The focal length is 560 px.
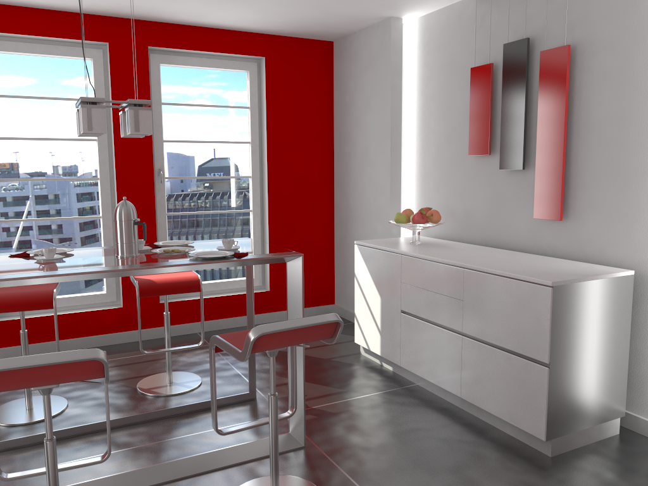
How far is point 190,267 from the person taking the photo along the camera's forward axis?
8.28ft

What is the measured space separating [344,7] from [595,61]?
73.7 inches

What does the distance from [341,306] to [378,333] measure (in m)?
1.47

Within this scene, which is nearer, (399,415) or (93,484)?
(93,484)

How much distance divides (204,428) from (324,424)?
66 centimetres

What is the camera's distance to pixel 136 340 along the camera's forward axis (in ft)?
15.4

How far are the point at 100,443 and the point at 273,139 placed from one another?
9.88 ft

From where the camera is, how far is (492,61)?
149 inches

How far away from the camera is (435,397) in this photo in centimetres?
348

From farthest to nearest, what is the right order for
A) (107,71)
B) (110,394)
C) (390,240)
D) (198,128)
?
(198,128) → (107,71) → (390,240) → (110,394)

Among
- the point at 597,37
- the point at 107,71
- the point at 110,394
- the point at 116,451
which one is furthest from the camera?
the point at 107,71

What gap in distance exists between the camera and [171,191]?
4825 mm

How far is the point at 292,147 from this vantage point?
5168 millimetres

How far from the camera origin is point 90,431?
3059 millimetres

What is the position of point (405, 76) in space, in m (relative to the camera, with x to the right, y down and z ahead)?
(0.67, -1.37, 4.64)

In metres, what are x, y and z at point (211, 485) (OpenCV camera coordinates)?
(-0.51, 1.09, 2.53)

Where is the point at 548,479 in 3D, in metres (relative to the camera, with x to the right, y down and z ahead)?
(1.02, 1.08, 2.55)

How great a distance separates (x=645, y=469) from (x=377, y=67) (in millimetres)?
3374

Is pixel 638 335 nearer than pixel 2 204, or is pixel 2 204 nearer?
pixel 638 335

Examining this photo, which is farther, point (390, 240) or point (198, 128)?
point (198, 128)

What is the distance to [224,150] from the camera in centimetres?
500

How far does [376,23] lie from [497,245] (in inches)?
82.8

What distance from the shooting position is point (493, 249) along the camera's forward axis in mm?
3720
